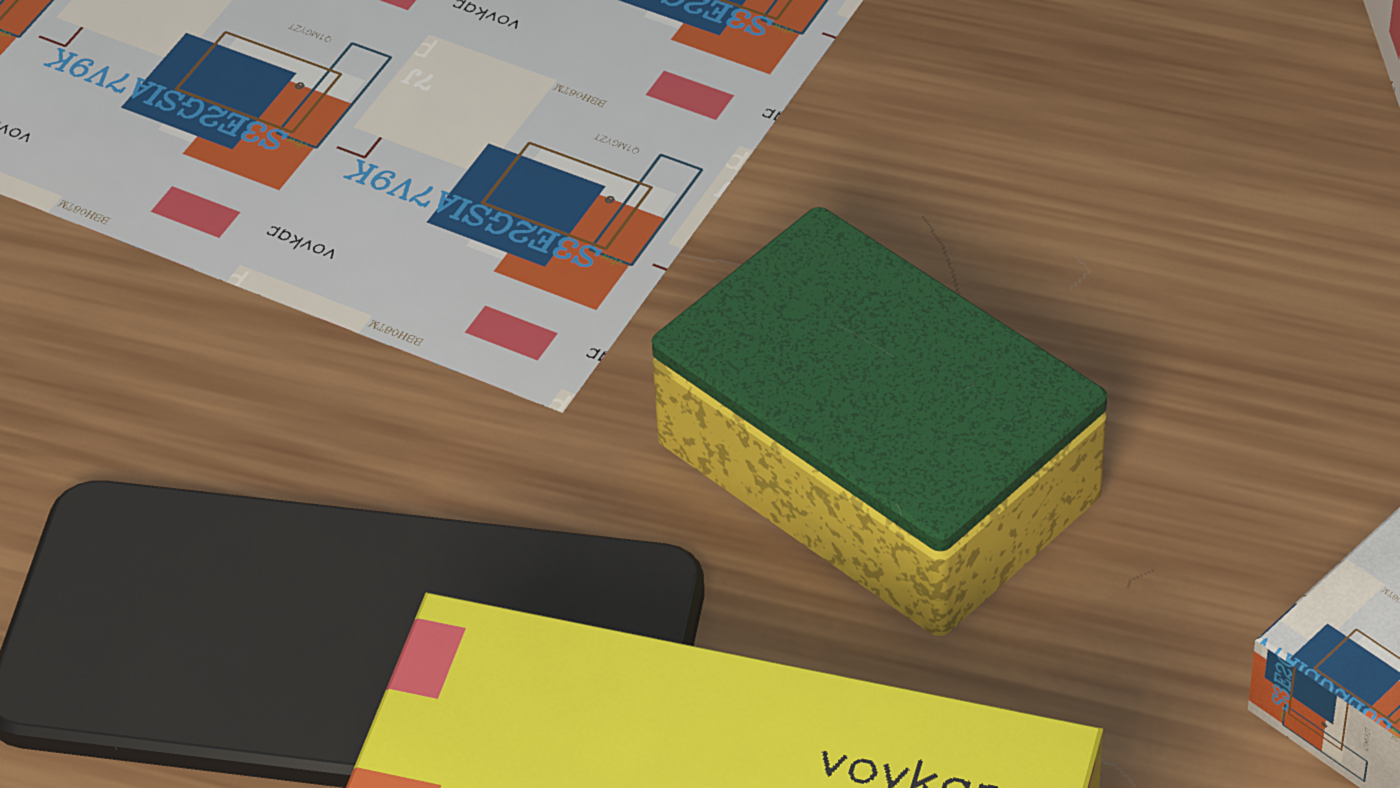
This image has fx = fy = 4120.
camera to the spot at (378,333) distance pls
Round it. Approx. 38 inches.
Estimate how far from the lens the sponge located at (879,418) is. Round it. Approx. 35 inches.
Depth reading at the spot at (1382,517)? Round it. Approx. 36 inches.
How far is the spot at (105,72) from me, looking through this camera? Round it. Approx. 40 inches.
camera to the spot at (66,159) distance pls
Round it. Approx. 40 inches.
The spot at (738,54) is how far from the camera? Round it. Approx. 40 inches.
